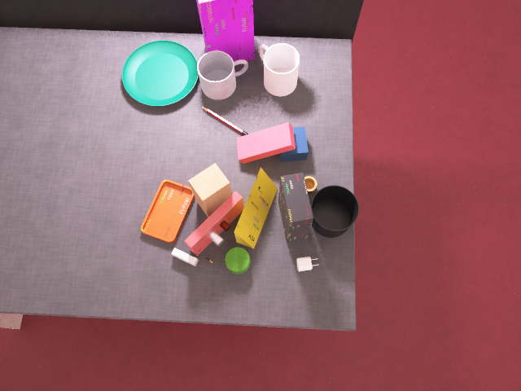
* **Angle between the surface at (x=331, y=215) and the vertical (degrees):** 90
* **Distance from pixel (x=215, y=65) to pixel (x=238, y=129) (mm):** 180
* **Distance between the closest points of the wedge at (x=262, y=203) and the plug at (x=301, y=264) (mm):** 96
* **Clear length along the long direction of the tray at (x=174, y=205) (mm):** 124
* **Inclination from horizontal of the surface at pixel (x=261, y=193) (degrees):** 66
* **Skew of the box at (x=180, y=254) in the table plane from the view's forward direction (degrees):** 63
